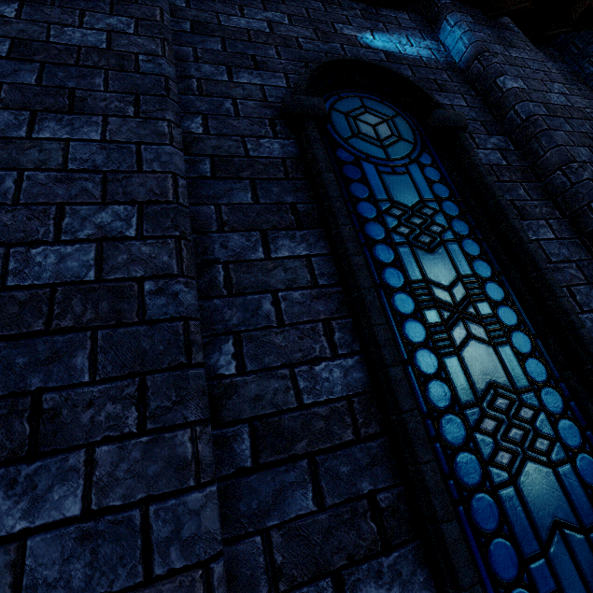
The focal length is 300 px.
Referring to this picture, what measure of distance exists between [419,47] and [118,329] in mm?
3925

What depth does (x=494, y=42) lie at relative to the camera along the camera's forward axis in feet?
10.1

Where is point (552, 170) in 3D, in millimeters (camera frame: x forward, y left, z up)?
(2434, -2089, 1030)

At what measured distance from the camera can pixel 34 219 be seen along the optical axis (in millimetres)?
1162

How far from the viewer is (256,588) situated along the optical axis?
3.30 ft

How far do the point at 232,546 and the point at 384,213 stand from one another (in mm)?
1870

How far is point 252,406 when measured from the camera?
1.25 metres

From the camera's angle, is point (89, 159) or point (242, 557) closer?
point (242, 557)

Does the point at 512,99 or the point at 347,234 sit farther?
the point at 512,99

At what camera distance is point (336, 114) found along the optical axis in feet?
7.61

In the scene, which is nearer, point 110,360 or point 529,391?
point 110,360

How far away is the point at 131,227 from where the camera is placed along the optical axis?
1.24 metres

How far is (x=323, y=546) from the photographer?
110 cm

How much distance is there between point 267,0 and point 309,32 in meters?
0.55

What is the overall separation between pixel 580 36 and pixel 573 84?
79 cm

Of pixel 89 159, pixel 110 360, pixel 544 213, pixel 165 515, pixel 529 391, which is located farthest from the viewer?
pixel 544 213

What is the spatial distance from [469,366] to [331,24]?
3.33 meters

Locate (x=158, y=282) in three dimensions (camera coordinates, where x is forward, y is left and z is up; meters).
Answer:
(1.17, 0.54, 0.06)

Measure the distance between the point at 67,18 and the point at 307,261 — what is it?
6.51 ft

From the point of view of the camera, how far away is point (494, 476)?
4.52 feet

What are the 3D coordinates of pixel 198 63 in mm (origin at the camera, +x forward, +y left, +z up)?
(2166, 711, 1695)

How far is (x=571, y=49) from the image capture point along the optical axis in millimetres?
3917

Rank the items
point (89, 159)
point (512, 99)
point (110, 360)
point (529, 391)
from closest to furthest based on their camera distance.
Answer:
1. point (110, 360)
2. point (89, 159)
3. point (529, 391)
4. point (512, 99)
